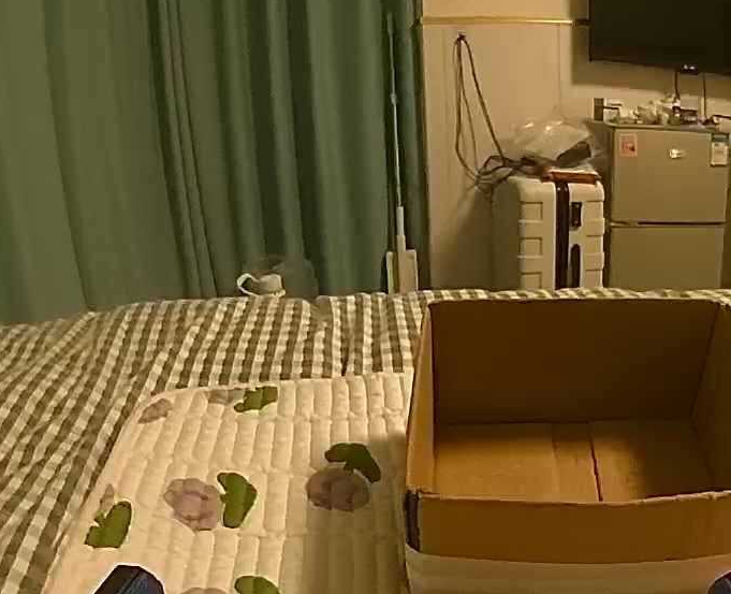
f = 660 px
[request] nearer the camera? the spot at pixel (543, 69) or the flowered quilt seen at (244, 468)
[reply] The flowered quilt seen at (244, 468)
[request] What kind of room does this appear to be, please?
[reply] It appears to be a bedroom.
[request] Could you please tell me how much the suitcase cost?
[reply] Sorry, the photo can't show its price.
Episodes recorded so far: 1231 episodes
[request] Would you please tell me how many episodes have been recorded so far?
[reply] 1231 episodes
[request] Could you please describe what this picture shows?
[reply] An open, empty cardboard box sits beside a floral quilted pad on checked bedding, with green curtains, a pale suitcase and a small fridge in the background.
